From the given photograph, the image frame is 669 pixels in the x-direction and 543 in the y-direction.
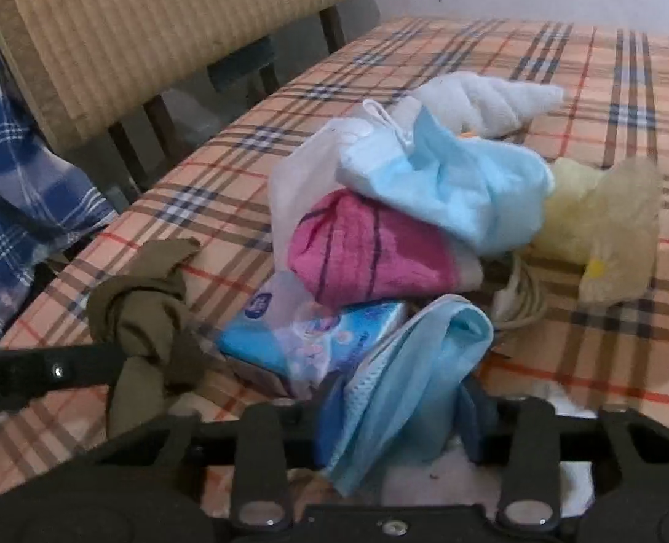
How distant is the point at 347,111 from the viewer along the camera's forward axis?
0.398 metres

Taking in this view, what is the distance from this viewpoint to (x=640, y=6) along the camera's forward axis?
0.695m

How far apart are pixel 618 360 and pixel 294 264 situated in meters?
0.141

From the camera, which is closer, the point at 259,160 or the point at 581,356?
the point at 581,356

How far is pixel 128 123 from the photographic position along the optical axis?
3.637 feet

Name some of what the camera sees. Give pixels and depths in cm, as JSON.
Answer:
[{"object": "pink cloth", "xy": [368, 258], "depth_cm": 17.3}, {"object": "blue face mask", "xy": [417, 381], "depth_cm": 11.7}]

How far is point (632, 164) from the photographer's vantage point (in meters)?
0.167

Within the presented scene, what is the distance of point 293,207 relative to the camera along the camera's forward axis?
25.6cm

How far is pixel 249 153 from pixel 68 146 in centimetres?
47.4

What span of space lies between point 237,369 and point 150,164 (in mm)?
1170

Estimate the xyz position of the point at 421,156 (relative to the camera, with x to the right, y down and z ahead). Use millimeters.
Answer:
(37, -50, 190)

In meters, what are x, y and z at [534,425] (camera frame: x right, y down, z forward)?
(0.037, 0.029, 0.077)

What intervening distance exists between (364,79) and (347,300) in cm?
34.5

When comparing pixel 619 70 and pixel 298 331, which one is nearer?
pixel 298 331

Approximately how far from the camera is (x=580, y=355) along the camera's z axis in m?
0.170

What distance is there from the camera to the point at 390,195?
0.568 ft

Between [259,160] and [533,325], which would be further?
[259,160]

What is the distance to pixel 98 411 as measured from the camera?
0.712ft
